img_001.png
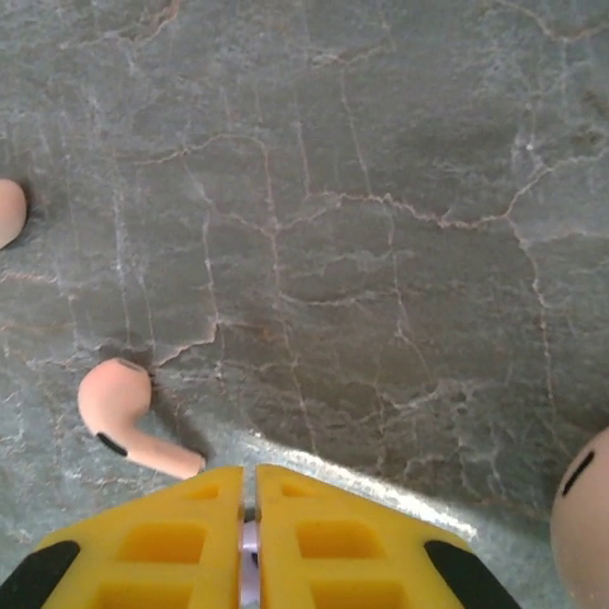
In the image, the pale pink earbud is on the left.
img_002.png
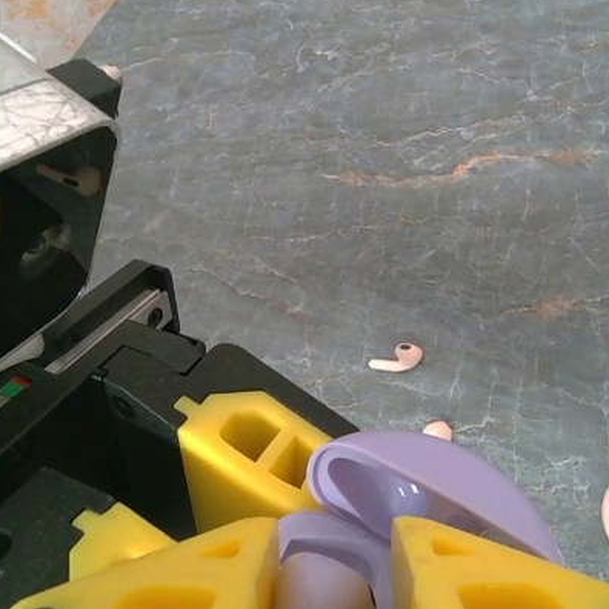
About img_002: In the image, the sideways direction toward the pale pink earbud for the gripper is right.
